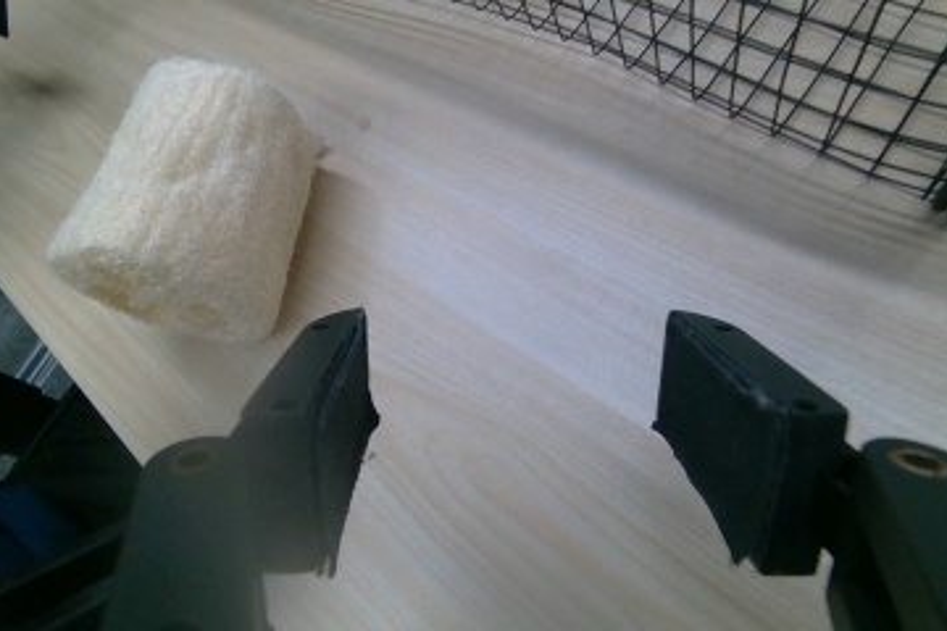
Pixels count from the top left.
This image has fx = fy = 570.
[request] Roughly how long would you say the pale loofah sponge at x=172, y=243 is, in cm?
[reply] about 8.6 cm
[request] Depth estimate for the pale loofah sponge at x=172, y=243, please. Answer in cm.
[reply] about 15.6 cm
